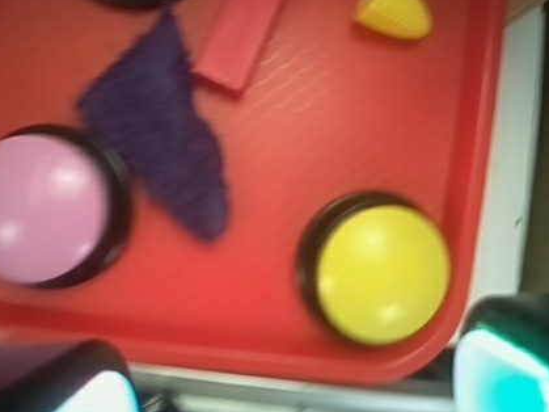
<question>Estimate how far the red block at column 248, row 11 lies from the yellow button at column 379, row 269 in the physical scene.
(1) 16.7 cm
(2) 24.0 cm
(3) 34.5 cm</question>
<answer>1</answer>
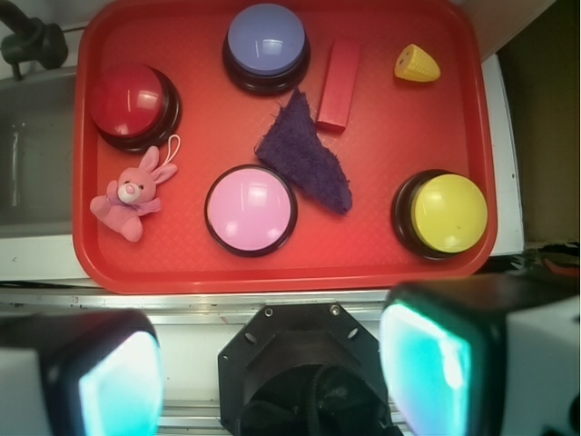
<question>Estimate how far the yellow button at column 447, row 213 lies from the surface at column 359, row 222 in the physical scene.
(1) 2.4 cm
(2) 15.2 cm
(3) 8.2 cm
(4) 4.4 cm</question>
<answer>3</answer>
